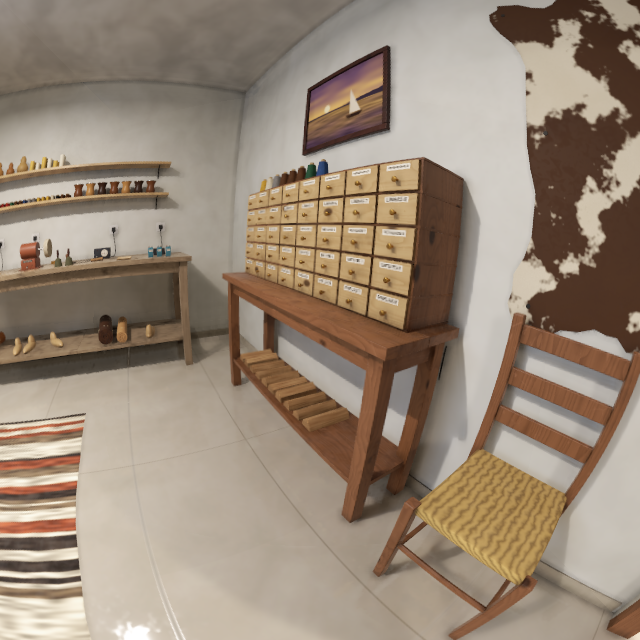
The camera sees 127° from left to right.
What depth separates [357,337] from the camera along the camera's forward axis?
772 mm

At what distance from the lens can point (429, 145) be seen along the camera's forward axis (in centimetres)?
88.3

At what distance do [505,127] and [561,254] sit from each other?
43.6 cm

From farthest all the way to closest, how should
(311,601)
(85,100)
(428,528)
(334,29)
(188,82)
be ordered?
(188,82)
(85,100)
(334,29)
(428,528)
(311,601)

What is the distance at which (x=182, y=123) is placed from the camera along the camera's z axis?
6.734ft

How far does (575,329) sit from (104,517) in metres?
1.771

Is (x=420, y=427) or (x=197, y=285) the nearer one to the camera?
(x=420, y=427)

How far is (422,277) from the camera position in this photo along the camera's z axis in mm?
789

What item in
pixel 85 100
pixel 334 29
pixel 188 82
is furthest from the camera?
pixel 188 82

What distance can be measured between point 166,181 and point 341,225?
2.114 m

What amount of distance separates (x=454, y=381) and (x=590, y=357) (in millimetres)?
503

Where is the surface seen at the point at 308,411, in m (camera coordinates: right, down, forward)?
(-0.054, 0.432, 1.314)

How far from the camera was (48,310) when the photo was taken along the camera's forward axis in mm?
1795

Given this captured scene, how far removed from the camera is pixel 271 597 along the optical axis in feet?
2.007

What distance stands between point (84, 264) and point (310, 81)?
192.8cm

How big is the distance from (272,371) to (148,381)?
1013 mm

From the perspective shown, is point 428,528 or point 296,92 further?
point 296,92

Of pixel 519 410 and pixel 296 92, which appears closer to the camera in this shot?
pixel 519 410

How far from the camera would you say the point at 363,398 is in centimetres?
82.1

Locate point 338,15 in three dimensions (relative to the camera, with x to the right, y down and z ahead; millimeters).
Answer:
(115, -1892, 1068)

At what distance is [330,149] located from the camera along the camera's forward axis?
134.7 centimetres

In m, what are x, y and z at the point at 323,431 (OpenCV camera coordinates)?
(0.016, 0.496, 1.219)

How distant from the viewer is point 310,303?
3.576 ft
